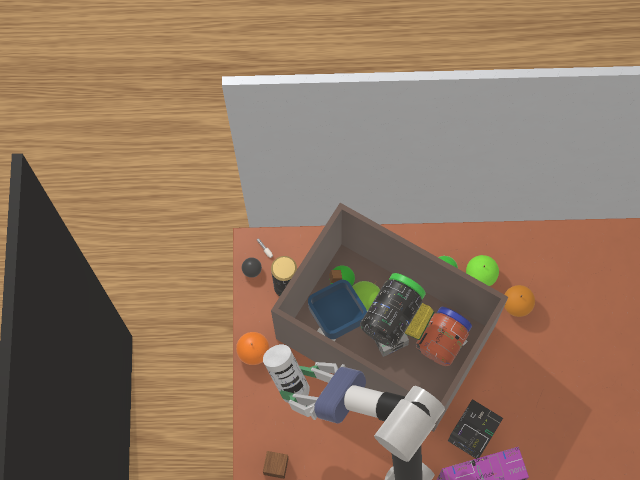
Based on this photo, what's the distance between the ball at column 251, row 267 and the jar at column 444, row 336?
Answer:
43 cm
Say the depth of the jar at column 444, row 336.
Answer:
257 cm
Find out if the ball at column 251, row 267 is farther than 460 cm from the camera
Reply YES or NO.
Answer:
NO
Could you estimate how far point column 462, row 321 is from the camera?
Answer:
259 cm
